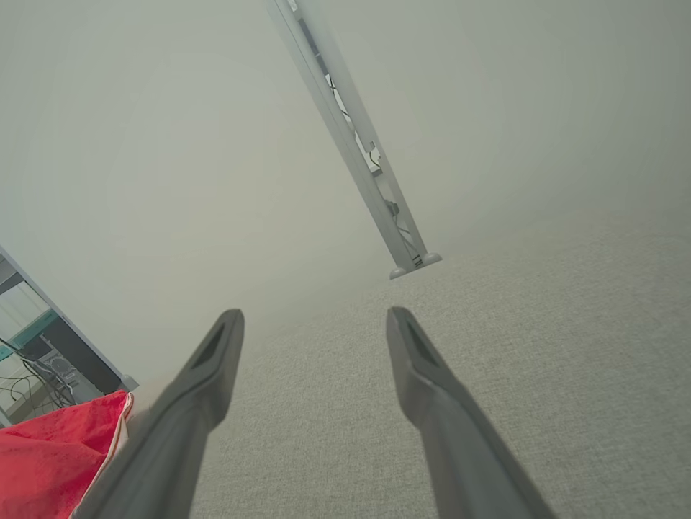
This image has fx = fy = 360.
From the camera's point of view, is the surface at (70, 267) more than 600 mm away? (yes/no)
yes
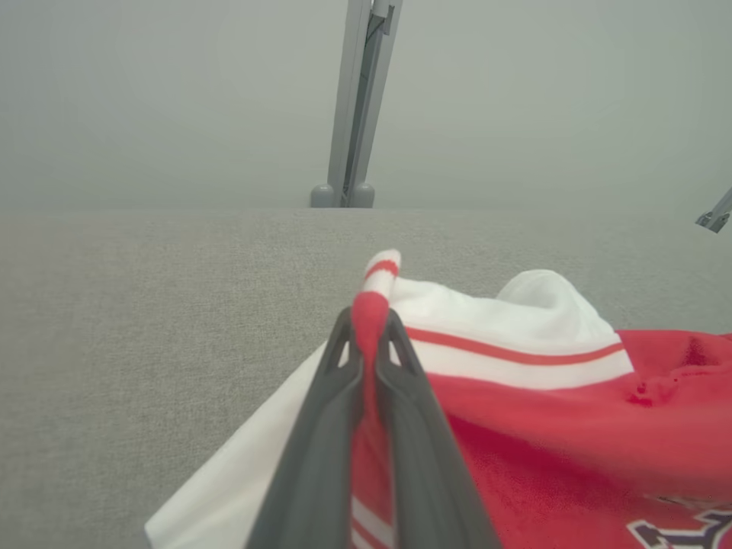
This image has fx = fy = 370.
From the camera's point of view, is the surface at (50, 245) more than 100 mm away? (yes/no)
yes
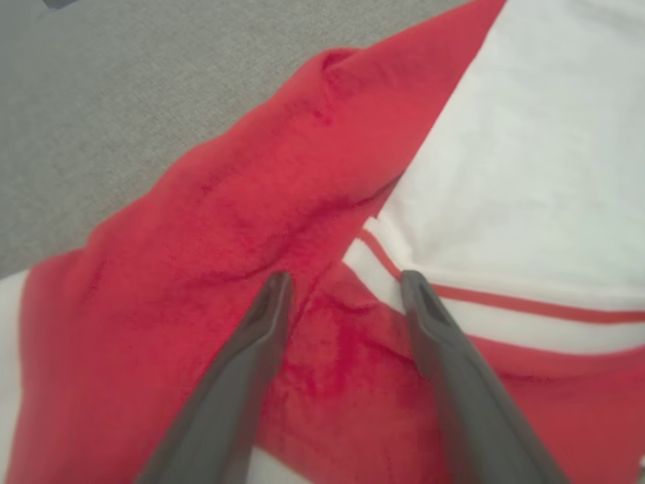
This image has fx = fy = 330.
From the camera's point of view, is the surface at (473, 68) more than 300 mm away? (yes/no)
no
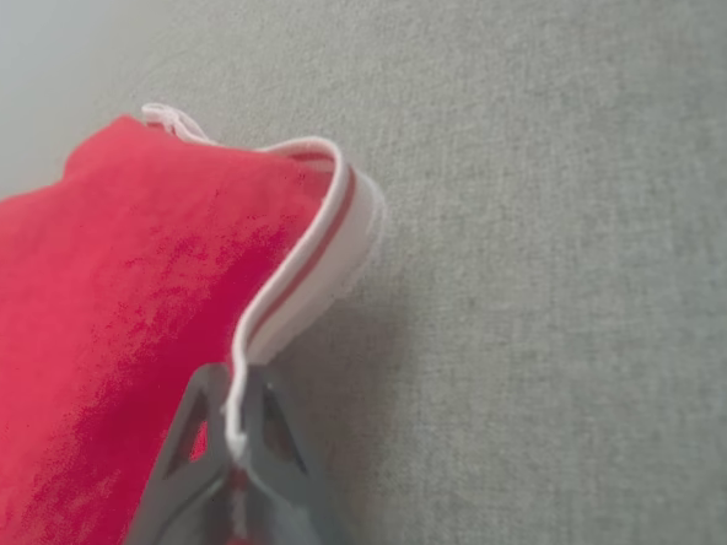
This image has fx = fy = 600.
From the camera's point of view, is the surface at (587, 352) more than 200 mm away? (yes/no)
no
